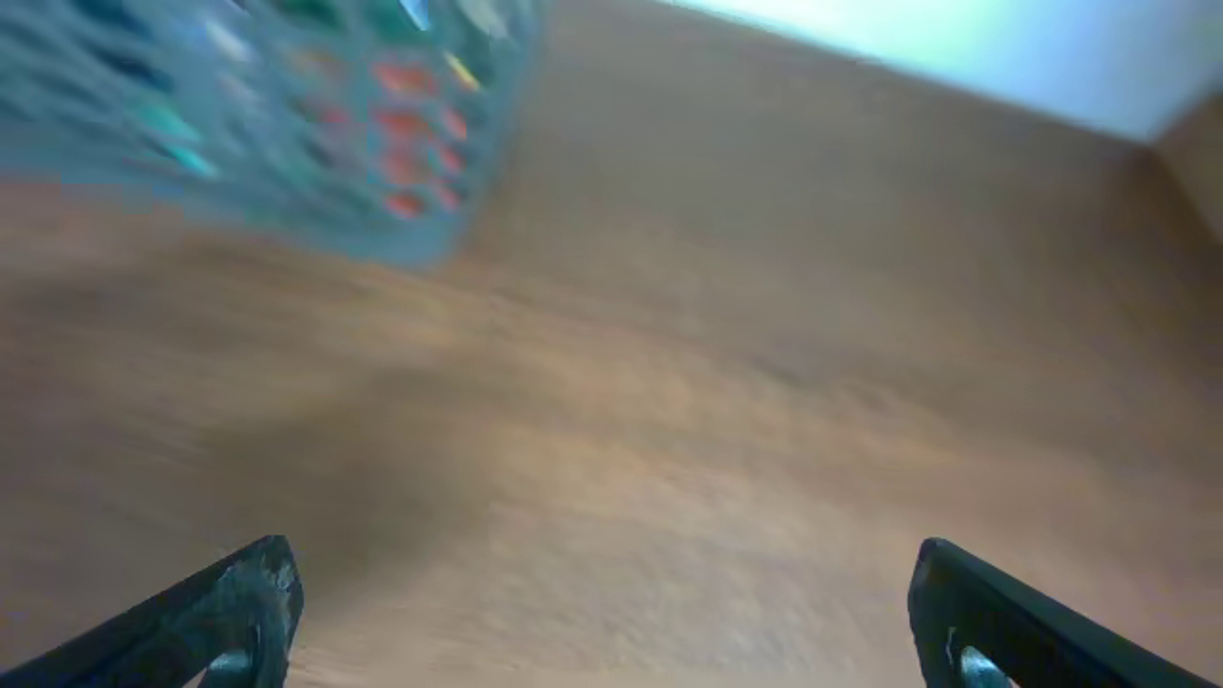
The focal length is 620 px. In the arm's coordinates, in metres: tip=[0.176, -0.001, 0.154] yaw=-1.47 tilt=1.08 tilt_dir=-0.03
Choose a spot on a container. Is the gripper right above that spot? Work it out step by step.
Container: pixel (249, 115)
Going straight down, the gripper lands: below the image
Error right in the image ≈ -0.129 m
Error up in the image ≈ 0.192 m
Image right, in the arm's axes = (cos(yaw), sin(yaw)) = (cos(-1.47), sin(-1.47)) = (0.101, -0.995)
Image up, in the arm's axes = (-sin(yaw), cos(yaw)) = (0.995, 0.101)
Move = error right * image right + error up * image up = -0.129 * (0.101, -0.995) + 0.192 * (0.995, 0.101) = (0.178, 0.148) m
New position = tip + move = (0.176, -0.001) + (0.178, 0.148) = (0.354, 0.147) m
Distance to move = sqrt(0.178^2 + 0.148^2) = 0.231 m
Lined up (within 0.02 m)? 0.231 >= 0.02, so no
